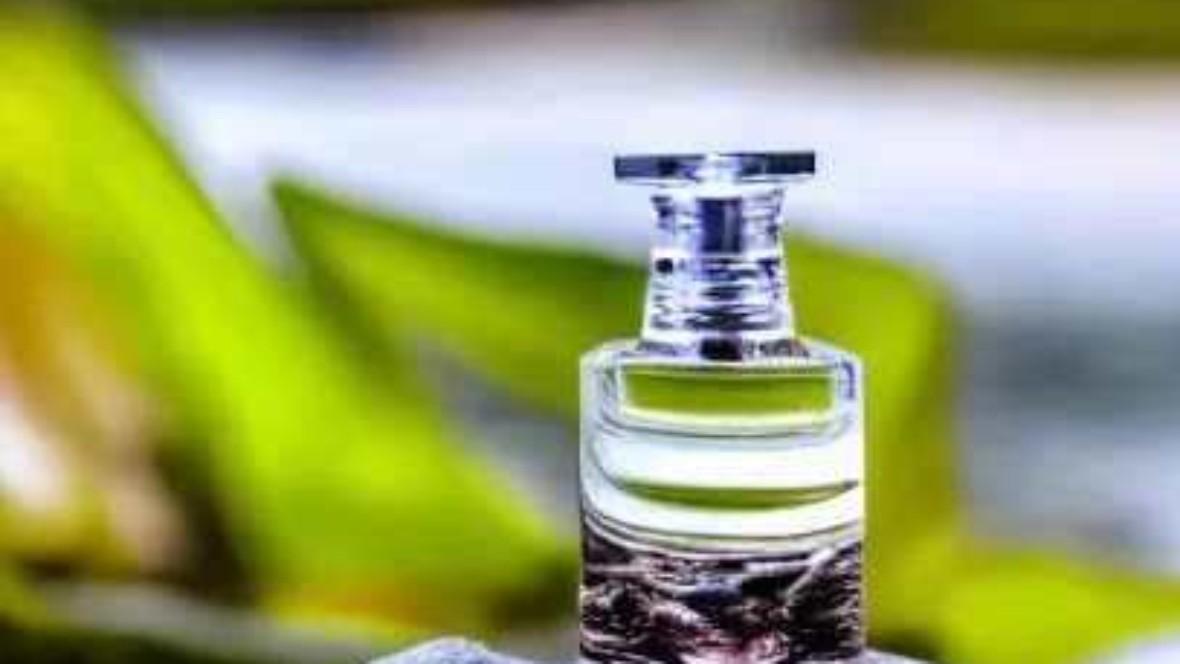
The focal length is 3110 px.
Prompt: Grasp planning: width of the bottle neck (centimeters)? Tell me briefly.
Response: That'd be about 2.7 centimetres.

